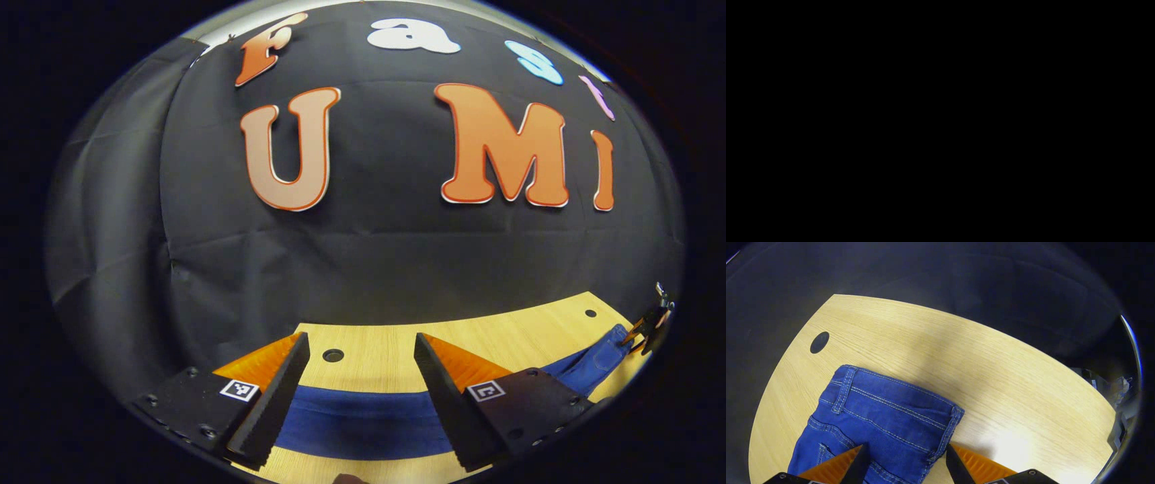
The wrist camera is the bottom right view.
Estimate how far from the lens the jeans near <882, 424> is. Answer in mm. I'd estimate 136 mm.
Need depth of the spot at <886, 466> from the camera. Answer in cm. The spot at <886, 466> sits about 11.2 cm away.
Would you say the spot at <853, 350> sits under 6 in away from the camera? No.
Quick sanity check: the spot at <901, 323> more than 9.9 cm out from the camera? Yes.
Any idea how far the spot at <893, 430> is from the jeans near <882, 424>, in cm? Straight line: 1.4 cm.
